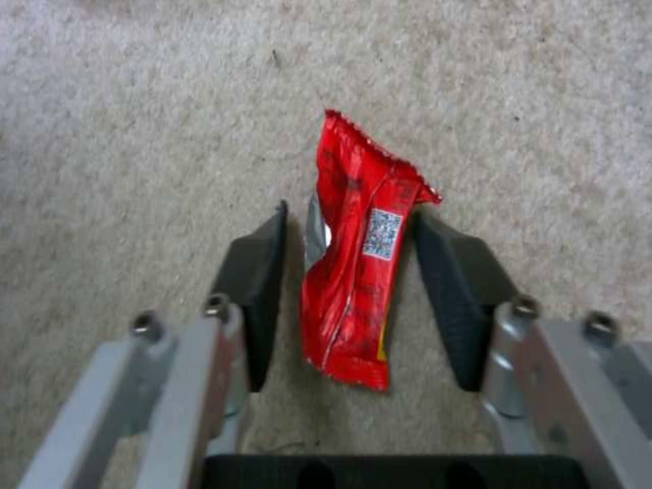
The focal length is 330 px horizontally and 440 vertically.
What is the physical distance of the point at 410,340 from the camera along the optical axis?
0.121 meters

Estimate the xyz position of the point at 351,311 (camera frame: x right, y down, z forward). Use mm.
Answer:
(8, 15, 111)

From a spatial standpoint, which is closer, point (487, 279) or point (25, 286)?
point (487, 279)

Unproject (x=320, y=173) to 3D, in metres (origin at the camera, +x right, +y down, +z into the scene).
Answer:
(-0.002, -0.021, 0.122)

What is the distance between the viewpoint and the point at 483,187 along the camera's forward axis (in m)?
0.131

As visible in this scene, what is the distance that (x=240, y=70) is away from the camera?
0.151 m

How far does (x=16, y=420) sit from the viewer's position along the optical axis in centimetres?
11.7

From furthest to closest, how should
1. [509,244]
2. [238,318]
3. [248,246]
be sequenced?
[509,244]
[248,246]
[238,318]

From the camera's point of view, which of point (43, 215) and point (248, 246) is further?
point (43, 215)

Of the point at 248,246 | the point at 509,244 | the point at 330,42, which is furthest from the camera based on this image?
the point at 330,42

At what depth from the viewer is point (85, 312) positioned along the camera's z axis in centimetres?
12.6

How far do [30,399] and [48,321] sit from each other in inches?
0.84

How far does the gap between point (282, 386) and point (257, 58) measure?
110 millimetres

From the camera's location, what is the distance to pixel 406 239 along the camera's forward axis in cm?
13.1

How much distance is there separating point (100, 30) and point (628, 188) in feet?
0.795

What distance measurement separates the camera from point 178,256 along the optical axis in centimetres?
13.0

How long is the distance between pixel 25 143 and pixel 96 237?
55mm

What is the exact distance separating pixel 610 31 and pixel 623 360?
133mm

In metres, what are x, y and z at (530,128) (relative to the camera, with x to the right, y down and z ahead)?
(0.085, -0.038, 0.136)

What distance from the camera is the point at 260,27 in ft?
0.512

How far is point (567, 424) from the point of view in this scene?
63 mm

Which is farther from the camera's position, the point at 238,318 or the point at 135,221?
the point at 135,221

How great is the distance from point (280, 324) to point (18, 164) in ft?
0.433
